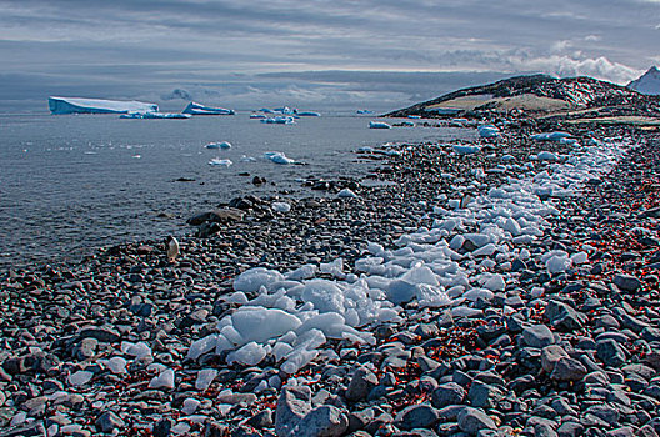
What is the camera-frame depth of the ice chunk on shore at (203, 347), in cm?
426.6
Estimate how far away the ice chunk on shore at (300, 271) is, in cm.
611.3
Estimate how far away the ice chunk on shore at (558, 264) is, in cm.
551.2
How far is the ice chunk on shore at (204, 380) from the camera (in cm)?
380.1
